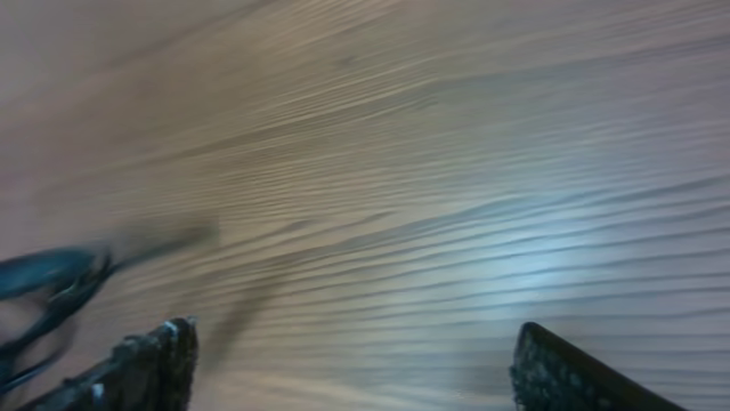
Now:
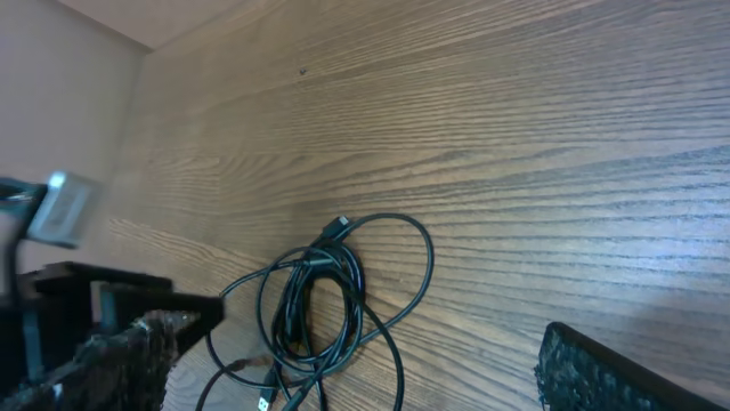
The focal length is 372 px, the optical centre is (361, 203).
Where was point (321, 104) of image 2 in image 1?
[170, 182]
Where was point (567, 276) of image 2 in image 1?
[401, 325]
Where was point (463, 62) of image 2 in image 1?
[300, 140]
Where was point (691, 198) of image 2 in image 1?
[476, 246]
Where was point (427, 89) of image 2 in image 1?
[271, 165]
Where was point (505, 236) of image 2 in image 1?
[349, 296]
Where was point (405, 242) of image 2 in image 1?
[262, 315]
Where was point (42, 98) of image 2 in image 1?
out of view
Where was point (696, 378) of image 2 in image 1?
[498, 394]
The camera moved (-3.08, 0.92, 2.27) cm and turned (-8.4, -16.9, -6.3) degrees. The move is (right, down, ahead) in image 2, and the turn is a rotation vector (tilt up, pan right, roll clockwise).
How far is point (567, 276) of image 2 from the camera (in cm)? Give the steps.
In image 1: (401, 325)
Lens distortion: small
Corrected for the turn = (401, 325) rotated by (8.4, 16.9, 6.3) degrees = (503, 283)
Disparity in x = 503 - 567 = -64 px
Pixels from centre = 503 - 361 = 142 px
Depth = (focal length * move right - pixels from centre * move ahead) / disparity = (372 * (-3.08) - 142 * 2.27) / (-64) = (-1145.76 - 322.34) / (-64) = -1468.1 / (-64) = 22.9 cm
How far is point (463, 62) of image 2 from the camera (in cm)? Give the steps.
In image 1: (300, 140)
Lens distortion: small
Corrected for the turn = (300, 140) rotated by (8.4, 16.9, 6.3) degrees = (421, 81)
Disparity in x = 421 - 463 = -42 px
Pixels from centre = 421 - 361 = 60 px
Depth = (focal length * move right - pixels from centre * move ahead) / disparity = (372 * (-3.08) - 60 * 2.27) / (-42) = (-1145.76 - 136.2) / (-42) = -1281.96 / (-42) = 30.5 cm
